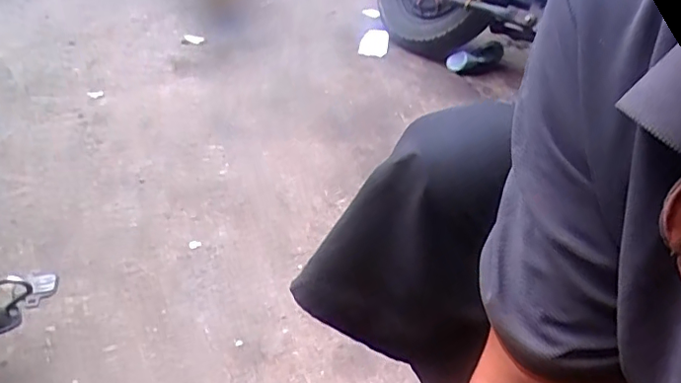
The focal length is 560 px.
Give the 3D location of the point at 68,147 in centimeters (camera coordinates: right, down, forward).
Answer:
(-47.6, -7.7, 97.2)

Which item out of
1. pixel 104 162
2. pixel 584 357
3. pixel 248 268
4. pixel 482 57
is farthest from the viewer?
pixel 482 57

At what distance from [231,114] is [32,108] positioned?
0.43 metres

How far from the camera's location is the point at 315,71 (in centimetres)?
110.5

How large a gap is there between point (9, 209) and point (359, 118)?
0.62m

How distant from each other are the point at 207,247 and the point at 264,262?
0.287 feet

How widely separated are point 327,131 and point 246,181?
7.97 inches

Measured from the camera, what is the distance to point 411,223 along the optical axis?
1.081 feet

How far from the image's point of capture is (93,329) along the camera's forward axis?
26.78 inches

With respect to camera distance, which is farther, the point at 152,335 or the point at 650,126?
the point at 152,335

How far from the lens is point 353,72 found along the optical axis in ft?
3.99

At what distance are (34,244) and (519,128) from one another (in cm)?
72.7

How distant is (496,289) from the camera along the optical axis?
0.906 ft

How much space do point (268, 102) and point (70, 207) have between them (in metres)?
0.39

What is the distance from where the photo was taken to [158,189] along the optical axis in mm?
877

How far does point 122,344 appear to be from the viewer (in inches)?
26.51

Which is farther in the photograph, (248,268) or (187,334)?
(248,268)

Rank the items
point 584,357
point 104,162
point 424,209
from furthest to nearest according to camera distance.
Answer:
point 104,162, point 424,209, point 584,357

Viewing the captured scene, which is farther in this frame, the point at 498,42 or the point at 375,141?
the point at 498,42

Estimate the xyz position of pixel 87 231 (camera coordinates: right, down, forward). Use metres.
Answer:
(-0.362, 0.057, 0.793)

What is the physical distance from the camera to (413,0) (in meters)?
1.27

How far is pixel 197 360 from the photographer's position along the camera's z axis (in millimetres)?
662

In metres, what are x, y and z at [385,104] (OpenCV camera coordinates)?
(0.093, -0.182, 1.156)
